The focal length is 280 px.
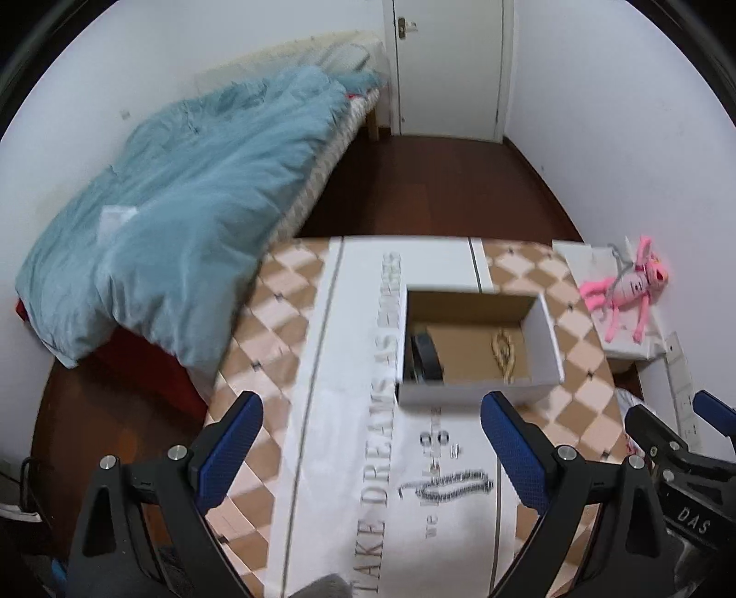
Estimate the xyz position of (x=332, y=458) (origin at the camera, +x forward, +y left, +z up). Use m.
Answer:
(0.281, 0.041, -0.160)

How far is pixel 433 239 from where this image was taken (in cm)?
47.8

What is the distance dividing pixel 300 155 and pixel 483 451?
2.209 ft

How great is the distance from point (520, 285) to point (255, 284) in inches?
17.05

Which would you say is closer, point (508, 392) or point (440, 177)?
point (508, 392)

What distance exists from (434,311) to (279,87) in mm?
1589

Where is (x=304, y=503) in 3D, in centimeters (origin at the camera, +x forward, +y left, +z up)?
(25.0, 7.1, -20.5)

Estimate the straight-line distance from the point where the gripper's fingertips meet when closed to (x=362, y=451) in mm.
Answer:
193

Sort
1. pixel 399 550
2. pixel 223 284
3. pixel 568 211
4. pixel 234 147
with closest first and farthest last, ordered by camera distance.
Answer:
pixel 399 550 → pixel 223 284 → pixel 234 147 → pixel 568 211

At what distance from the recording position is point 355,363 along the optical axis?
0.349 meters

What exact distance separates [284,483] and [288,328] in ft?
0.691

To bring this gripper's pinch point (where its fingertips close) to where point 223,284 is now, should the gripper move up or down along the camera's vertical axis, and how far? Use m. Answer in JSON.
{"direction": "up", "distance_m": 0.074}

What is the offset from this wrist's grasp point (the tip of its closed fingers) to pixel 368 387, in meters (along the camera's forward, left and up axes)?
(0.199, 0.002, -0.054)

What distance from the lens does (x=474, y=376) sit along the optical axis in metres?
0.324

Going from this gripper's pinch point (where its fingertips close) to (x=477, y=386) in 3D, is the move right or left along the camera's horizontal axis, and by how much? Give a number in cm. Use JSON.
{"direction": "right", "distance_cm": 10.4}

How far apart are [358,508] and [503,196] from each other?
5.223ft

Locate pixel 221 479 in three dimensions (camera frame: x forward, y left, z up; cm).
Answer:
(6.8, 4.6, -5.2)

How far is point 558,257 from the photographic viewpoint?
0.438m

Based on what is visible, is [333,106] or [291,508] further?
[333,106]

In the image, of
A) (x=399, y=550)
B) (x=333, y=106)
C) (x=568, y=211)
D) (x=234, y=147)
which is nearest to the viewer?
(x=399, y=550)

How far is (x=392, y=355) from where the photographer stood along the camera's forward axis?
13.88 inches

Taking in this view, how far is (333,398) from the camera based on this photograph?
1.061 feet

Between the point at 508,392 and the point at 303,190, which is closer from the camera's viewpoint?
the point at 508,392

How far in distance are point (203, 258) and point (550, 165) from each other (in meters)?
1.710

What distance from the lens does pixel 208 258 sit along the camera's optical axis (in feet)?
1.113

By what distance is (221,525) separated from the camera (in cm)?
22.7

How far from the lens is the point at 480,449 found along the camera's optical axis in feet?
0.893
